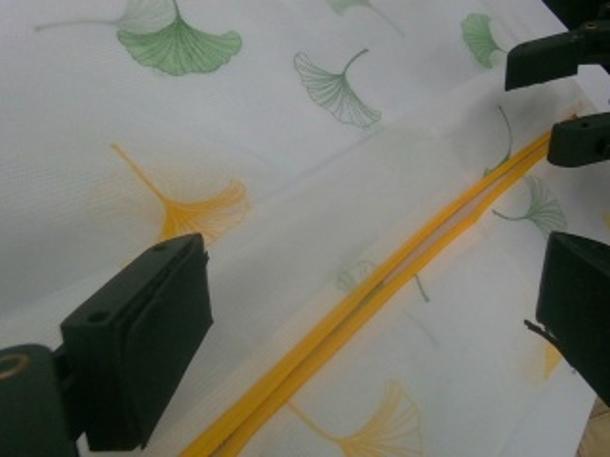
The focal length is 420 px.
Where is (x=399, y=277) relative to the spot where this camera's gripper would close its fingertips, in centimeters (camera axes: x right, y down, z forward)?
(2.7, 1.5, 7.9)

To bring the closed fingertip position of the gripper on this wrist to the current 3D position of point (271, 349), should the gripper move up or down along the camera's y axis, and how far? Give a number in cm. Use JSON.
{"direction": "down", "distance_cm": 3.8}

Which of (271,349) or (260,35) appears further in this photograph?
(260,35)

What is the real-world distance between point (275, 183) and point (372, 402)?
101 mm

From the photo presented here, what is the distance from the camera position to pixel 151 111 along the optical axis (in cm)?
17.4

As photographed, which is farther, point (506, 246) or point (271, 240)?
point (506, 246)

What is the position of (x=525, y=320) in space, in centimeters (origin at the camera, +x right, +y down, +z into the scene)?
(11.8, 4.9, 21.2)

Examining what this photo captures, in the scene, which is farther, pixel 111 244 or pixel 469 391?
pixel 469 391

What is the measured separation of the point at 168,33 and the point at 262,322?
137 mm

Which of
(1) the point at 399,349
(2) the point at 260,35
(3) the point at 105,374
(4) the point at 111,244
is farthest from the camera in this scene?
(2) the point at 260,35

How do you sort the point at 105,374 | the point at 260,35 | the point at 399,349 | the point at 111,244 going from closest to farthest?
1. the point at 105,374
2. the point at 111,244
3. the point at 399,349
4. the point at 260,35

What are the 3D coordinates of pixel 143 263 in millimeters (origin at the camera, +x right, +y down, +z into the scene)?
(-31, 7, 83)

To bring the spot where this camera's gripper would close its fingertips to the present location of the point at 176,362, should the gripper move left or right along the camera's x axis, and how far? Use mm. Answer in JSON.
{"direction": "left", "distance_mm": 42}

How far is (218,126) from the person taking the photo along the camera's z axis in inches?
7.24

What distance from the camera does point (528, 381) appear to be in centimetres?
19.9

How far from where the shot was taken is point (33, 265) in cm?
13.8

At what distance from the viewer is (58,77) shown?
0.165 meters

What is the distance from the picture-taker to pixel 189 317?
0.292 feet

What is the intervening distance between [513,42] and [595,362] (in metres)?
0.309

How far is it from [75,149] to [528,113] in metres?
0.280

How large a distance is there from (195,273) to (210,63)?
13.5 centimetres

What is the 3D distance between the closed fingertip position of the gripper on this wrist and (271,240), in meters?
0.069

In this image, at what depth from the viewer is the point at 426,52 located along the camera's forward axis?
0.860 ft

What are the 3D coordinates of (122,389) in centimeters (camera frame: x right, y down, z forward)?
(-2.8, 2.4, 6.5)

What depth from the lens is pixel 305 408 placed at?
154mm

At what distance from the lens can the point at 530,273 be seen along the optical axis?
22.7 cm

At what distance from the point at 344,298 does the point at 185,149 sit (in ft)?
0.297
